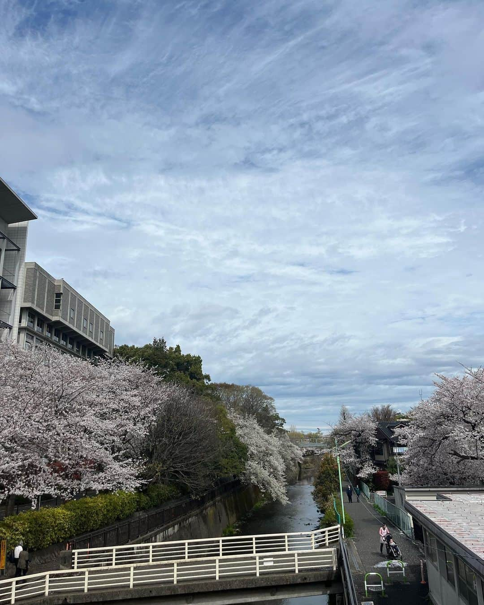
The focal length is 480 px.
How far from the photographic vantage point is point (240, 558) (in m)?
22.9

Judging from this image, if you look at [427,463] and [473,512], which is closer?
[473,512]

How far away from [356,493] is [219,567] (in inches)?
1209

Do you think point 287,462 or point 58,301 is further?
point 287,462

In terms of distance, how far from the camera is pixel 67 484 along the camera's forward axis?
80.2 ft

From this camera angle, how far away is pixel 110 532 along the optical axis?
24297 millimetres

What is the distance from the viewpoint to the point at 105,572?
20812mm

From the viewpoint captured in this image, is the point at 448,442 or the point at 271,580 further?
the point at 448,442

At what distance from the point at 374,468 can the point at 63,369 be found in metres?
42.6

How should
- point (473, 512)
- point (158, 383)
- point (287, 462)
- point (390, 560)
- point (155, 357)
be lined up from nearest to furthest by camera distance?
1. point (473, 512)
2. point (390, 560)
3. point (158, 383)
4. point (155, 357)
5. point (287, 462)

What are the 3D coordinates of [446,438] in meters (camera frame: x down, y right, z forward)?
(7.96, 11.91, 27.98)

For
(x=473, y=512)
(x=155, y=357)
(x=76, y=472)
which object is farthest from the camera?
(x=155, y=357)

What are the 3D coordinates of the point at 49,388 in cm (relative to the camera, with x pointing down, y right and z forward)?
(481, -1074, 2677)

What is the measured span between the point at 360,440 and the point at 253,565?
1925 inches

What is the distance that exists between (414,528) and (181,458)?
621 inches

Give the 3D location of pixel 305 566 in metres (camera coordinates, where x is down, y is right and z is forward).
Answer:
(10.97, 2.65, 19.92)

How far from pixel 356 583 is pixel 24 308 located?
153 ft

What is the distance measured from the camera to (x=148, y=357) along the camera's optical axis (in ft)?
192

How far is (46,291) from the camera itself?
58.2m

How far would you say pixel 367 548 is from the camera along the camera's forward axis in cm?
2475

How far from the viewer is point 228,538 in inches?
740

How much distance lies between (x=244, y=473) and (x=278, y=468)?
15.9 ft

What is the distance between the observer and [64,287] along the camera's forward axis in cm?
6234
